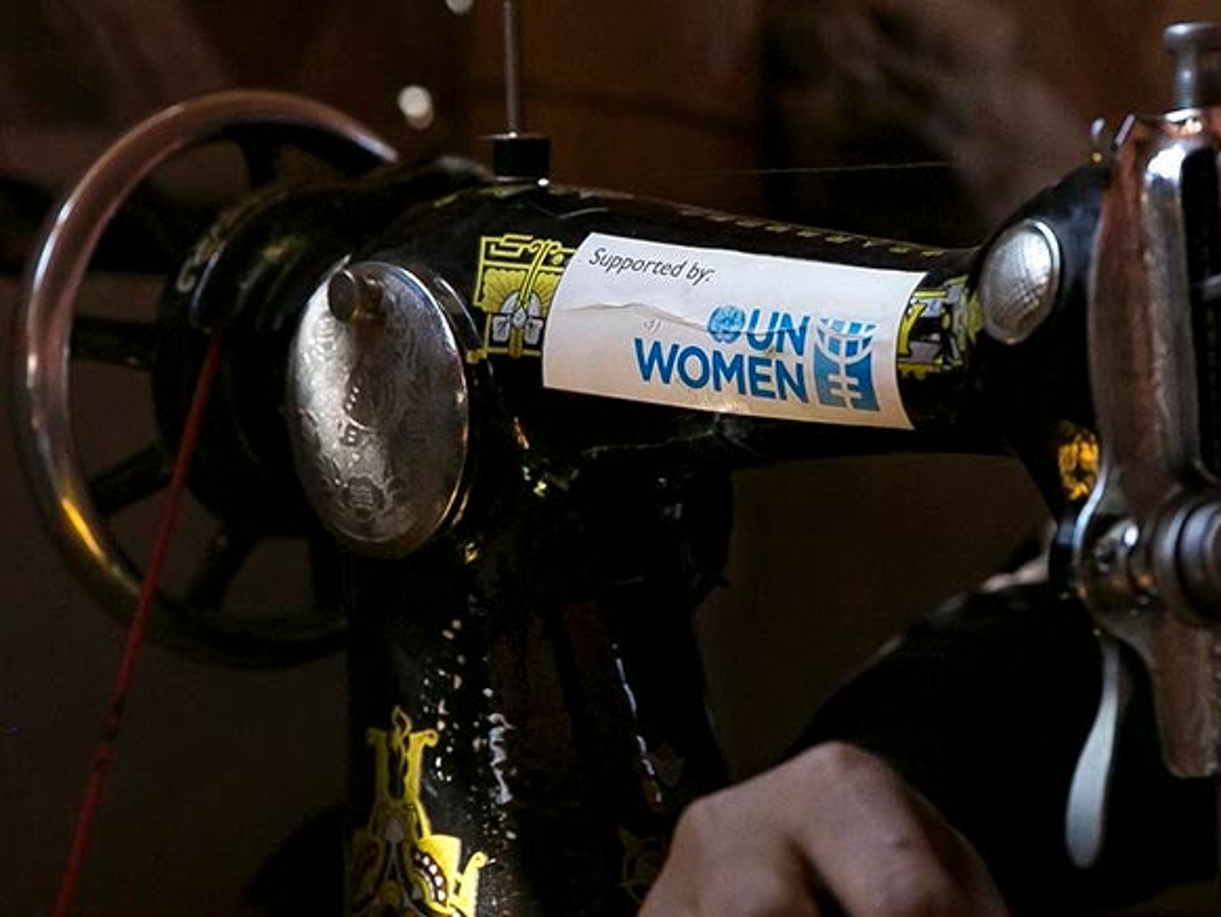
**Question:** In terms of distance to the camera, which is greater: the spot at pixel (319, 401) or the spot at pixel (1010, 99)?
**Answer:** the spot at pixel (1010, 99)

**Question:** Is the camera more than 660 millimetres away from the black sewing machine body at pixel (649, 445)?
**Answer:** yep

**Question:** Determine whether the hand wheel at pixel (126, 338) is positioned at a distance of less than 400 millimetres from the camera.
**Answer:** nope

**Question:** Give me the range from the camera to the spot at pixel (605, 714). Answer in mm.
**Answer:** 969 millimetres

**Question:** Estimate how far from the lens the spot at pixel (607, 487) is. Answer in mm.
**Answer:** 958 millimetres

